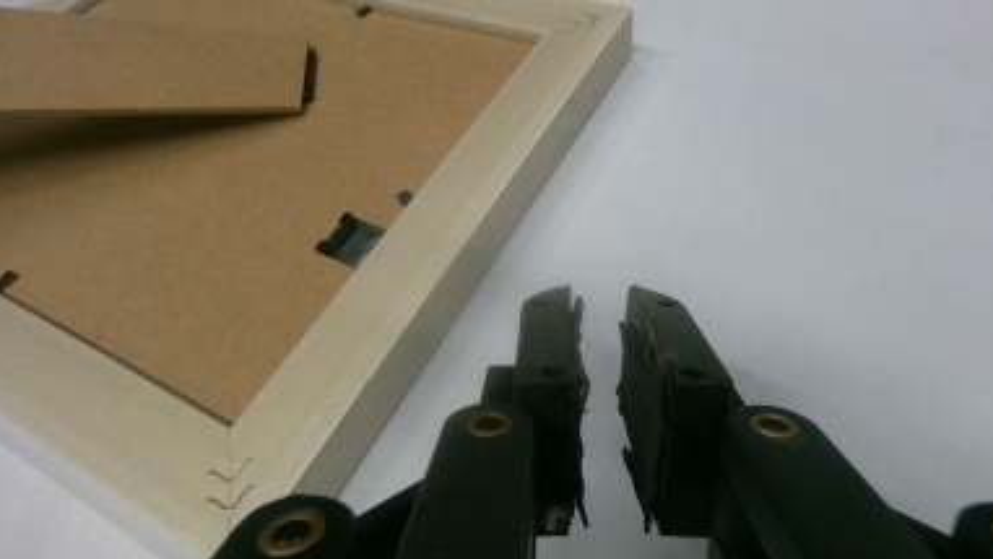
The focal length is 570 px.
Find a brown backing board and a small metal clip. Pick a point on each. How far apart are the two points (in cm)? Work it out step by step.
Brown backing board: at (188, 261), depth ≈ 15.9 cm
Small metal clip: at (349, 237), depth ≈ 15.7 cm
Gap in the image plane ≈ 4.7 cm
Depth gap = 15.9 - 15.7 = 0.2 cm
Total distance = sqrt(gap in the image plane^2 + depth gap^2) = sqrt(4.7^2 + 0.2^2) = 4.7 cm
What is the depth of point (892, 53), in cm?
19.9
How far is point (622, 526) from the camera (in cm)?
12.5
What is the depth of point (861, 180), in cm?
17.0
